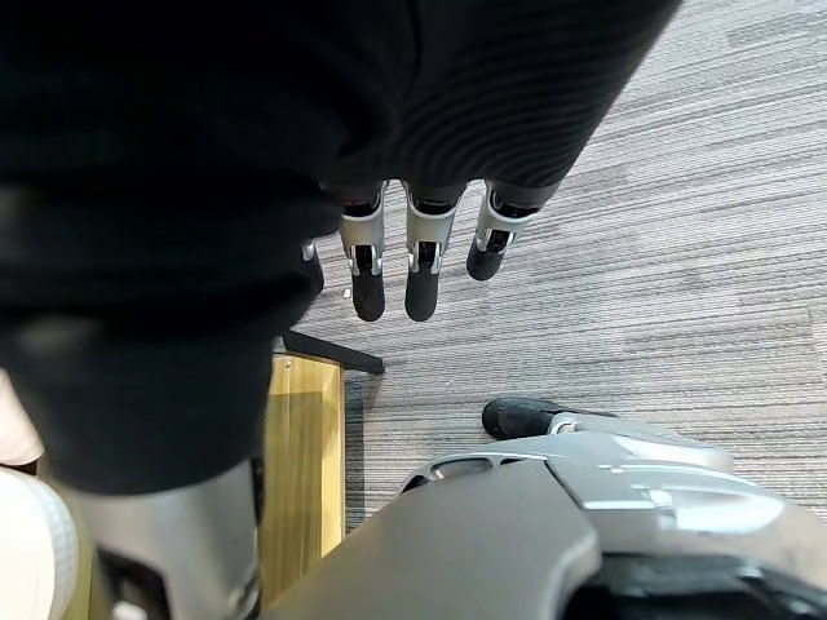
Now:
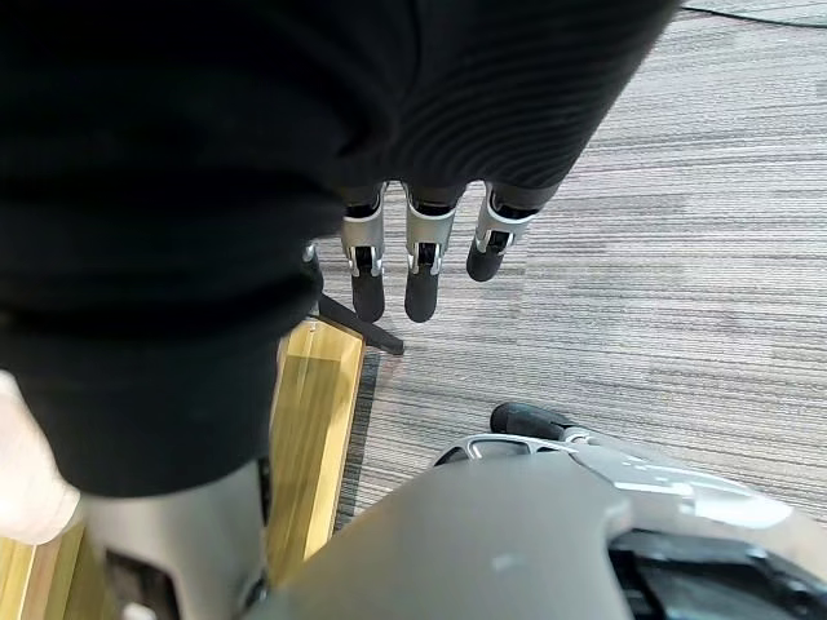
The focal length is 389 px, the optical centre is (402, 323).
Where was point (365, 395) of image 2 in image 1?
[354, 420]
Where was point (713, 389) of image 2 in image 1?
[690, 347]
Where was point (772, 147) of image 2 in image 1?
[697, 104]
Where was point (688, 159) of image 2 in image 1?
[619, 130]
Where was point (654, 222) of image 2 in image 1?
[600, 197]
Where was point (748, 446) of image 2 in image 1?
[736, 396]
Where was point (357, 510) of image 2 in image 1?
hidden
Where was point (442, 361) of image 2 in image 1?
[424, 370]
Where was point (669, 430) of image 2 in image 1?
[657, 396]
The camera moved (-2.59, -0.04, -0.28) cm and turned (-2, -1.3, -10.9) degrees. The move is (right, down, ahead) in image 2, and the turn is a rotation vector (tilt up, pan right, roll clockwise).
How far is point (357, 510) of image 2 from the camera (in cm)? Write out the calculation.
Match in image 1: hidden, so can't triangulate
Estimated depth ≈ 59.8 cm
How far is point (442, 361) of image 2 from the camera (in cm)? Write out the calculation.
Match in image 1: (424, 370)
Lens distortion: small
Without the rotation = (424, 370) rotated by (2, 1.3, 10.9) degrees = (425, 361)
Shift in x = 425 - 442 = -17 px
Pixels from centre = 425 - 402 = 23 px
Depth = (focal length × move right - pixels from centre × move ahead) / shift = (389 × (-2.59) - 23 × (-0.28)) / (-17) = (-1007.51 - (-6.44)) / (-17) = -1001.07 / (-17) = 58.9 cm
